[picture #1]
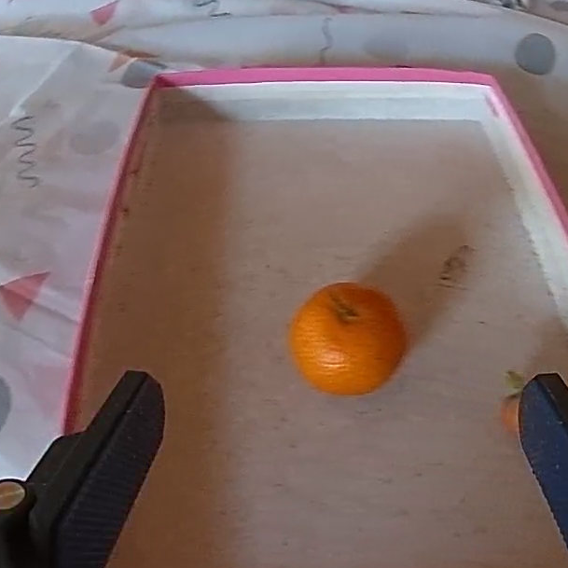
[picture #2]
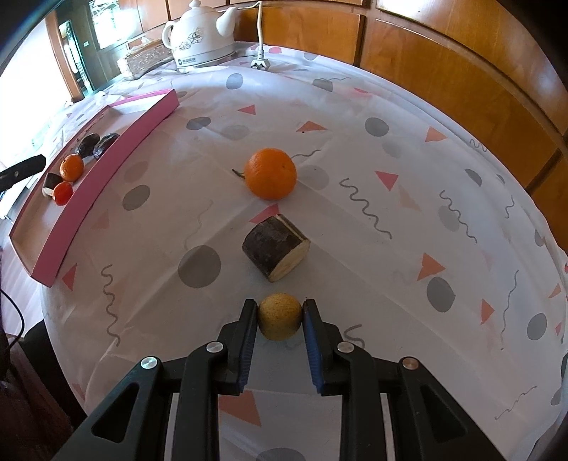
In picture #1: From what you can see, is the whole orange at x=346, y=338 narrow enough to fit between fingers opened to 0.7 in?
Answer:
Nope.
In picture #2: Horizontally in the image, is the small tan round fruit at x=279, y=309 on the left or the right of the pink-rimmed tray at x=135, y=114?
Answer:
Right.
